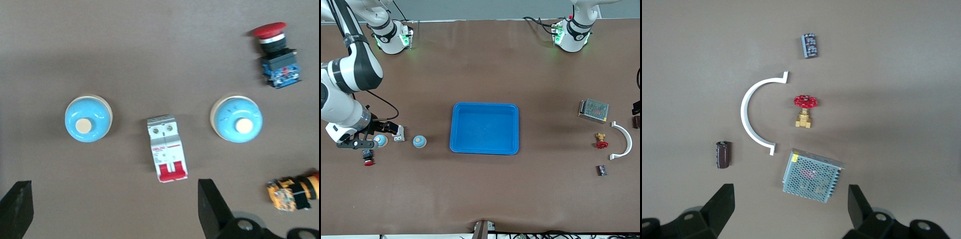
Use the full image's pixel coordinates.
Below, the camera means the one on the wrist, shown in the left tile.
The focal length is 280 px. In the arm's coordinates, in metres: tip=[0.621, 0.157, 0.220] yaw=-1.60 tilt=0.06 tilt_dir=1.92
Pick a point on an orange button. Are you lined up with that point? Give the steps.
Orange button: pixel (301, 190)
Where the gripper would land: (133, 102)
Offset right in the picture: about 0.223 m
Offset up in the picture: about -0.115 m
Picture right, in the arm's axes = (cos(yaw), sin(yaw)) = (cos(-1.60), sin(-1.60)) = (-0.029, -1.000)
Picture up, in the arm's axes = (-sin(yaw), cos(yaw)) = (1.000, -0.029)
Move = offset right * picture right + offset up * picture up = 0.223 * (-0.029, -1.000) + (-0.115) * (1.000, -0.029) = (-0.121, -0.220) m
New position = tip + move = (0.621, 0.157) + (-0.121, -0.220) = (0.500, -0.063) m
Distance to move = sqrt((-0.121)^2 + (-0.220)^2) = 0.251 m
Lined up (within 0.02 m)? 0.251 >= 0.02, so no
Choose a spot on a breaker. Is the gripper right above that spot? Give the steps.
Breaker: pixel (167, 149)
Where the gripper would land: (133, 102)
Offset right in the picture: about 0.041 m
Offset up in the picture: about -0.043 m
Picture right, in the arm's axes = (cos(yaw), sin(yaw)) = (cos(-1.60), sin(-1.60)) = (-0.029, -1.000)
Picture up, in the arm's axes = (-sin(yaw), cos(yaw)) = (1.000, -0.029)
Move = offset right * picture right + offset up * picture up = 0.041 * (-0.029, -1.000) + (-0.043) * (1.000, -0.029) = (-0.044, -0.040) m
New position = tip + move = (0.621, 0.157) + (-0.044, -0.040) = (0.577, 0.117) m
Distance to move = sqrt((-0.044)^2 + (-0.040)^2) = 0.059 m
Lined up (within 0.02 m)? 0.059 >= 0.02, so no
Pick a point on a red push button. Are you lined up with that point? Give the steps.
Red push button: pixel (277, 55)
Where the gripper would land: (133, 102)
Offset right in the picture: about 0.180 m
Offset up in the picture: about 0.065 m
Picture right, in the arm's axes = (cos(yaw), sin(yaw)) = (cos(-1.60), sin(-1.60)) = (-0.029, -1.000)
Picture up, in the arm's axes = (-sin(yaw), cos(yaw)) = (1.000, -0.029)
Move = offset right * picture right + offset up * picture up = 0.180 * (-0.029, -1.000) + 0.065 * (1.000, -0.029) = (0.060, -0.182) m
New position = tip + move = (0.621, 0.157) + (0.060, -0.182) = (0.681, -0.025) m
Distance to move = sqrt(0.060^2 + (-0.182)^2) = 0.192 m
Lined up (within 0.02 m)? 0.192 >= 0.02, so no
